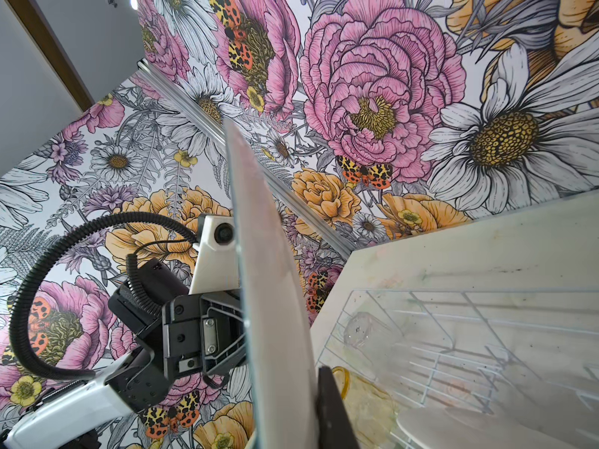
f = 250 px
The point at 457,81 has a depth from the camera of 15.5 inches.
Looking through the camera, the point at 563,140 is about 14.4 inches away.
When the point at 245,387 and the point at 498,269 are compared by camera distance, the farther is the point at 245,387.
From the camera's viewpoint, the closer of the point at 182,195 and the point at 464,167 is the point at 464,167.
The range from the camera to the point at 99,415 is 11.8 inches.
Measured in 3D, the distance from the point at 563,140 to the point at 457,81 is 6.7 inches.
